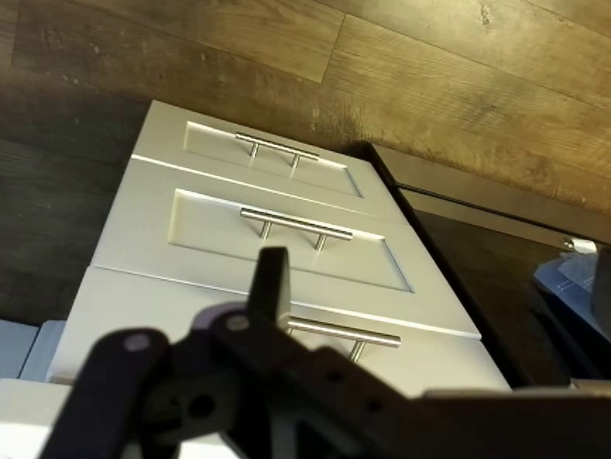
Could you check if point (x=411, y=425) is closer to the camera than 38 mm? No.
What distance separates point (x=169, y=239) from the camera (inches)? About 26.9 in.
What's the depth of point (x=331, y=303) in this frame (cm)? About 66.5 cm.
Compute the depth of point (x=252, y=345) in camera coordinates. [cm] About 11.0 cm.
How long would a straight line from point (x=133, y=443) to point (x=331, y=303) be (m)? About 0.584 m.
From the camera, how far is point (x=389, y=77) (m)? About 1.294 m.
